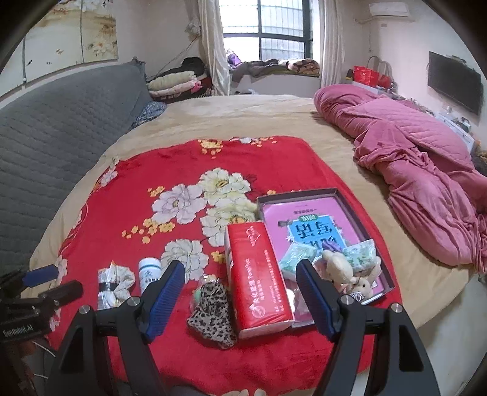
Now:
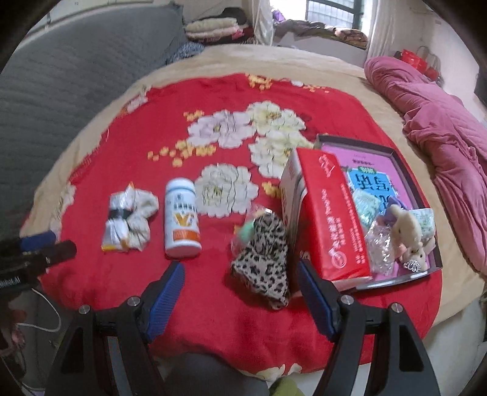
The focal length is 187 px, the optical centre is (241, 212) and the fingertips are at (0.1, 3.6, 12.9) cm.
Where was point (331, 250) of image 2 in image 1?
[251, 306]
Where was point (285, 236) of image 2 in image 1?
[226, 296]
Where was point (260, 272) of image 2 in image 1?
[206, 324]
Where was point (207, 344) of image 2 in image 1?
[180, 375]
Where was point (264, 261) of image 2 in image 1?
[208, 317]
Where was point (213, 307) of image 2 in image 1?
[180, 350]
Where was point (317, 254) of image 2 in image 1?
[241, 310]
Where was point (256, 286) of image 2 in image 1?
[204, 334]
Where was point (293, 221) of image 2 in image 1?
[230, 284]
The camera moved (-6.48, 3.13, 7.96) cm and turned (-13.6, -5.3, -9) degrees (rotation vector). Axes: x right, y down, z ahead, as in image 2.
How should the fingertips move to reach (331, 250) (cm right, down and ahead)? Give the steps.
In image 1: (251, 306)
Lens distortion: too large to triangulate
Depth by eye: about 15.9 cm
Right of the camera: about 8.4 cm
Down from the camera: about 3.5 cm
From the fingertips = (right, down, depth) - fingertips = (8.4, 3.5, 15.9) - (0.1, 3.6, 12.9) = (8.3, -0.1, 3.0) cm
Would closing now pinch that exact spot? no
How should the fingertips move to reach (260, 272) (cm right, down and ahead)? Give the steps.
In image 1: (206, 324)
Lens distortion: too large to triangulate
Depth by eye: about 17.9 cm
Right of the camera: about 1.9 cm
Down from the camera: about 5.9 cm
From the fingertips = (right, down, depth) - fingertips = (1.9, 5.9, 17.9) - (0.1, 3.6, 12.9) = (1.8, 2.3, 5.0) cm
Would closing now pinch that exact spot? no
